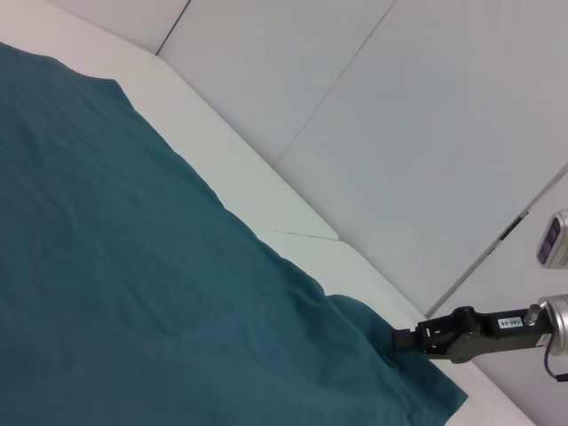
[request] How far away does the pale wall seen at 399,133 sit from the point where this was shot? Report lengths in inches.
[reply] 33.9
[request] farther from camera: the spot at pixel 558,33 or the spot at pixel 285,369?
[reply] spot at pixel 558,33
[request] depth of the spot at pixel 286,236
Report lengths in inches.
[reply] 28.1
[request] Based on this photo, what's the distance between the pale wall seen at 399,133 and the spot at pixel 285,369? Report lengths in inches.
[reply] 21.1
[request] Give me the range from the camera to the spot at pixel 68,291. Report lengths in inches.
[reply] 13.5
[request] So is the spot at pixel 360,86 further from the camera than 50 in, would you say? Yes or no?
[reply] no
